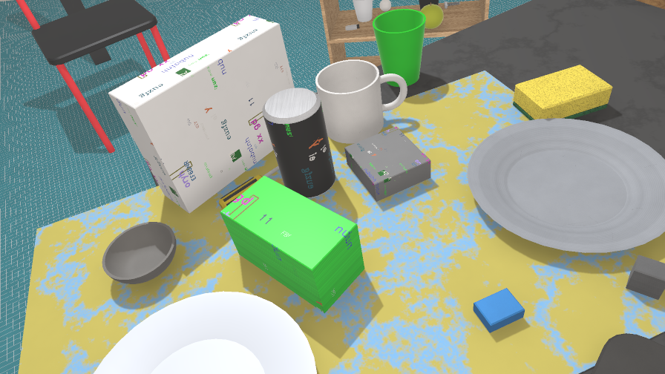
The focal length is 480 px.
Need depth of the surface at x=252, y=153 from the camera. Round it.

64 centimeters.

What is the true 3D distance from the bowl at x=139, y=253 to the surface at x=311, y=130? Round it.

25 centimeters.

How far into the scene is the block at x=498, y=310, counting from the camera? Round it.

43 centimeters.

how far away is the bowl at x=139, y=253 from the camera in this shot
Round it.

56 centimeters.

